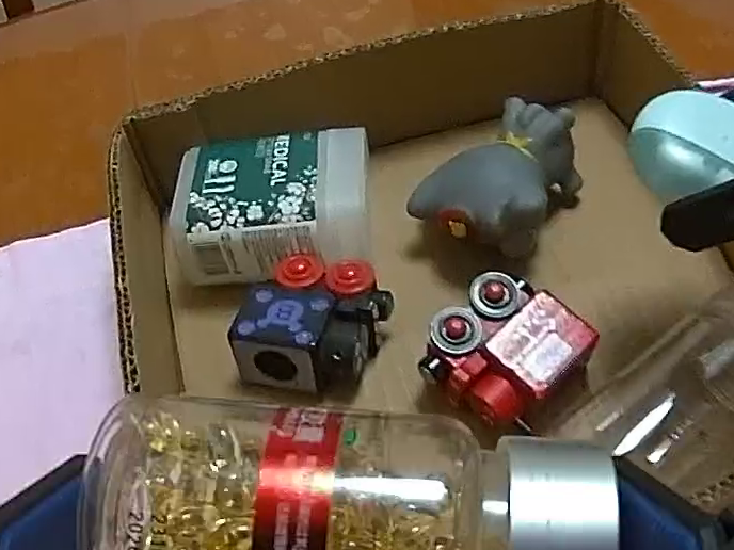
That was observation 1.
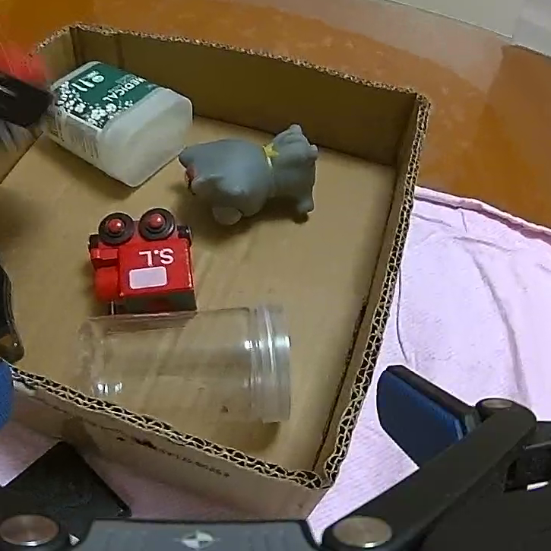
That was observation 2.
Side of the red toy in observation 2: left.
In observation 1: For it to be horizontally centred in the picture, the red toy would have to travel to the left.
